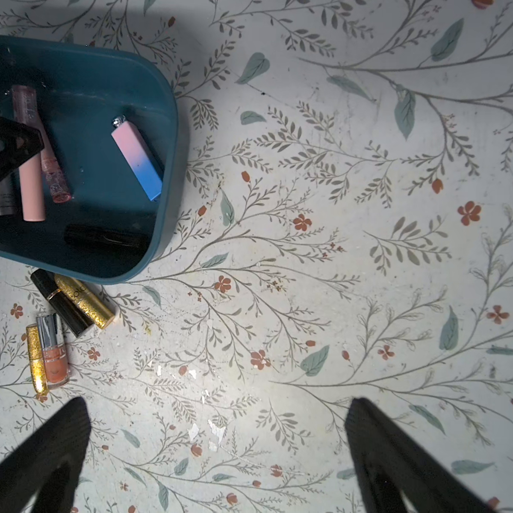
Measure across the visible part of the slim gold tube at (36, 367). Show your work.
True size: about 7.1 cm
Edges: (30, 325), (41, 394)
Size in the image = sqrt((41 - 30)^2 + (394 - 325)^2) = 70 px
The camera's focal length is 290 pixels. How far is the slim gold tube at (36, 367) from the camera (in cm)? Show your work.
Distance from the camera = focal length * true size / size in the image = 290 * 7.1 / 70 = 29.4 cm
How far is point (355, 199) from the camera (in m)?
0.247
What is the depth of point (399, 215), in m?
0.240
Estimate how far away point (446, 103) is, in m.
0.227
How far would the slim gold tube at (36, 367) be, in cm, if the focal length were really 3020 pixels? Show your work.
Distance from the camera = focal length * true size / size in the image = 3020 * 7.1 / 70 = 306.3 cm
